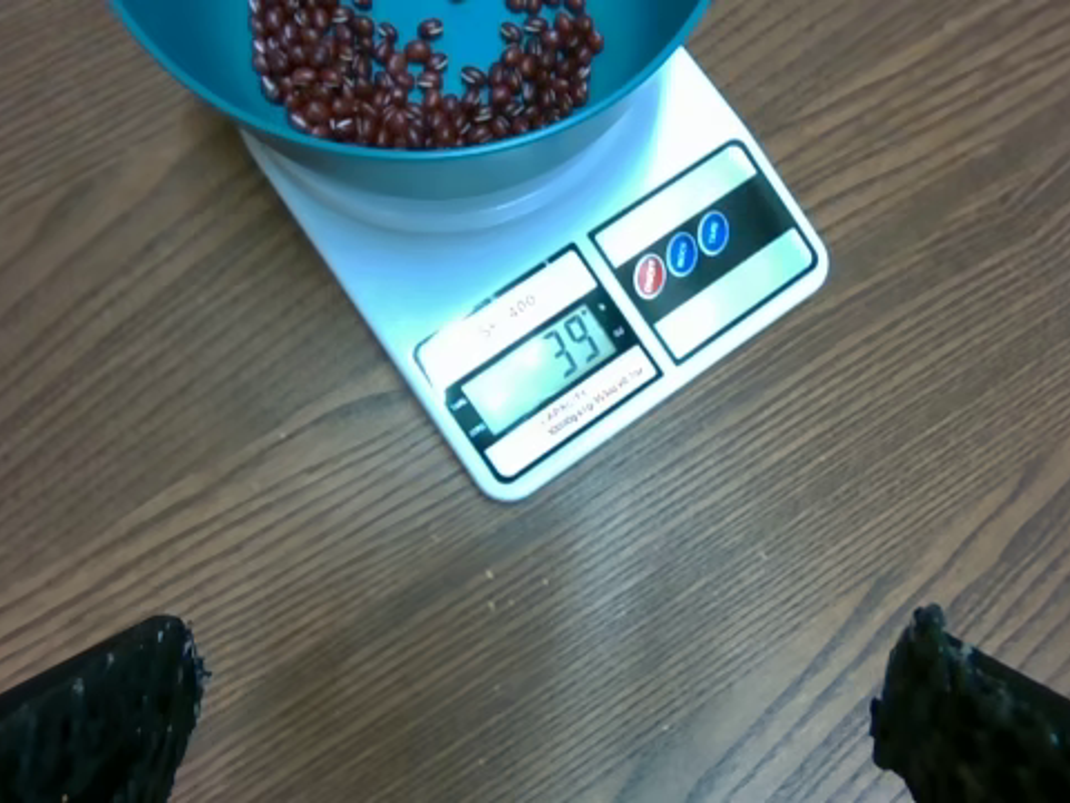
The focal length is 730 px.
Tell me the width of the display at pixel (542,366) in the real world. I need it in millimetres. 20 millimetres, roughly.
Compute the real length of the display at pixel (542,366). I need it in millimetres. It's 51 millimetres long.
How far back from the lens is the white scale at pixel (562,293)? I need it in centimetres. 24.8 centimetres, roughly.
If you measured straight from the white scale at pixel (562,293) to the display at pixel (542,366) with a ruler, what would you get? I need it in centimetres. Straight line: 2.6 centimetres.
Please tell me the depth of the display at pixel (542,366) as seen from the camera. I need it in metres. I'd say 0.246 metres.
